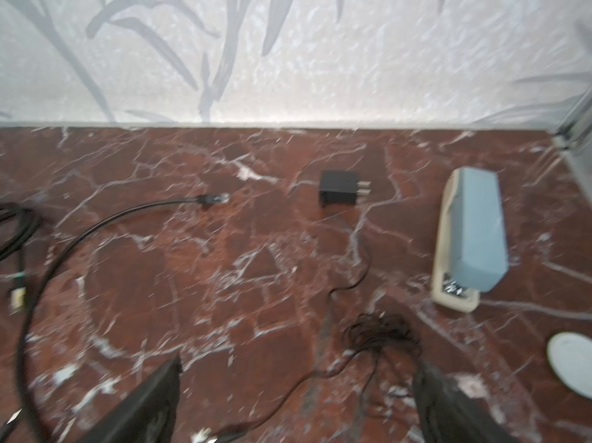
Input: Report the distance the stapler lies ahead of the fingertips along the gripper's heading. Tell me briefly.
Output: 0.133 m or so.
Input: how far till the fingertips are even with the white disc
Tell me briefly.
Output: Roughly 0.077 m.
Input: Which direction, left or right, aligns the end effector with the stapler? Tell me briefly.
Output: Right, no doubt.
